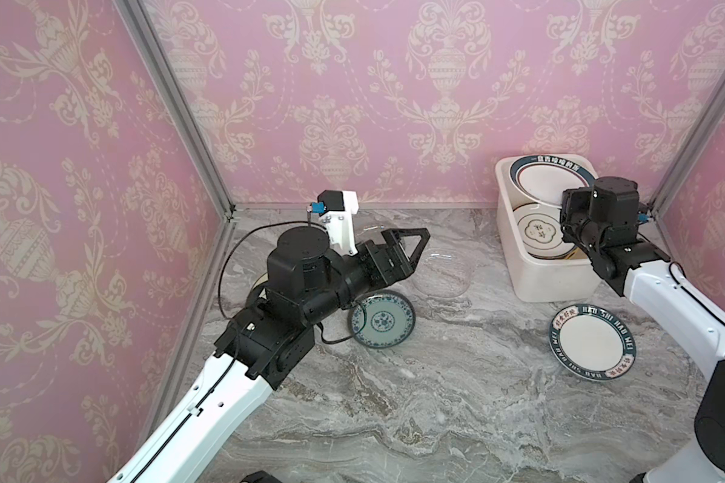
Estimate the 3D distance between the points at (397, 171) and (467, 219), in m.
0.228
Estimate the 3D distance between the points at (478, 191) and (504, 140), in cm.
17.3
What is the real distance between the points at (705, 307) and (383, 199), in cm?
87.3
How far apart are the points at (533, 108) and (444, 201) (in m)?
0.358
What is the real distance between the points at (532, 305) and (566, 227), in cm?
28.5
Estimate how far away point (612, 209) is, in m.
0.661
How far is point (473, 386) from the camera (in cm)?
91.6
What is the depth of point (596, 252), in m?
0.676
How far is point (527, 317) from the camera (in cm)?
102.0
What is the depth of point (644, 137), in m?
1.105
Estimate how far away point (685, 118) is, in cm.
106.2
